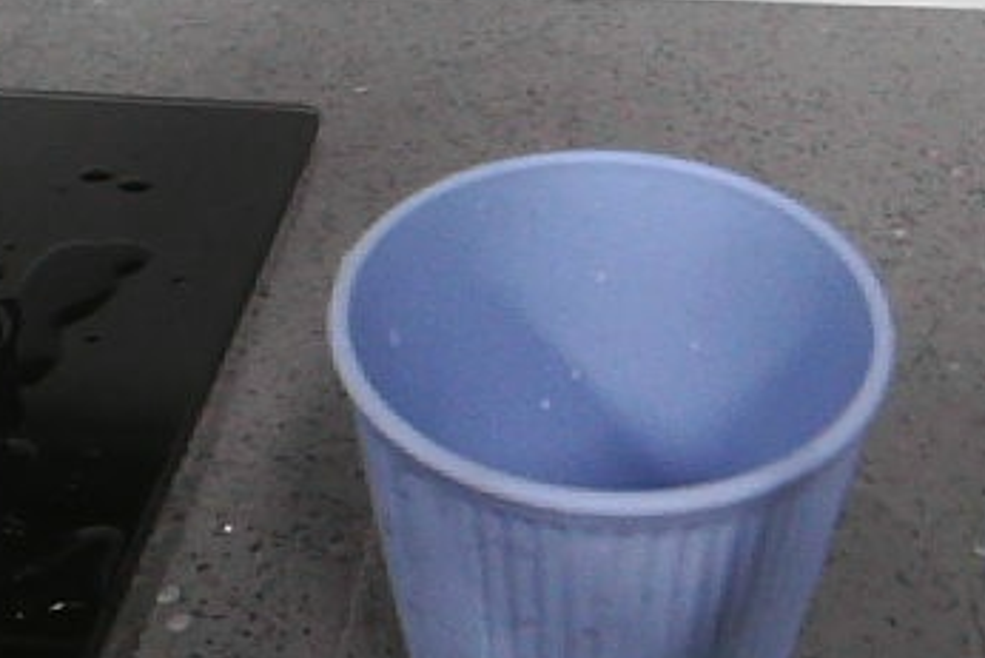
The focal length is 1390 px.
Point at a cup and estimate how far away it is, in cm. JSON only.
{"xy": [613, 357], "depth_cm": 25.3}
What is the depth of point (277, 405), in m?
0.340
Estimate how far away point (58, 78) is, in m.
0.474
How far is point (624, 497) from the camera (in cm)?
17.3
